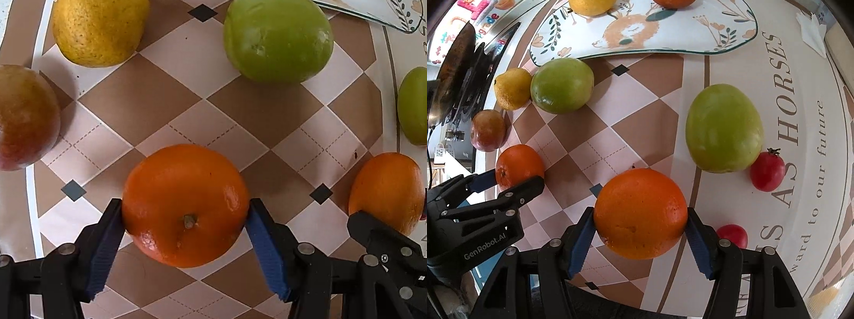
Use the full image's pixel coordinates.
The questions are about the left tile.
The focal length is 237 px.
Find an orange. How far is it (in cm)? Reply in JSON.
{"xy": [184, 205], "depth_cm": 9.3}
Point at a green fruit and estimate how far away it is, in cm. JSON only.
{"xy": [277, 34], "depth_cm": 9.0}
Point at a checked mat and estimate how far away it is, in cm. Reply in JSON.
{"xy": [175, 94], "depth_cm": 14.1}
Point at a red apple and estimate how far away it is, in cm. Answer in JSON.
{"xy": [12, 117], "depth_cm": 9.6}
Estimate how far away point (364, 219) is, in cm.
10.0
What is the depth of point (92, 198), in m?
0.142
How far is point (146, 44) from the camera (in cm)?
14.1
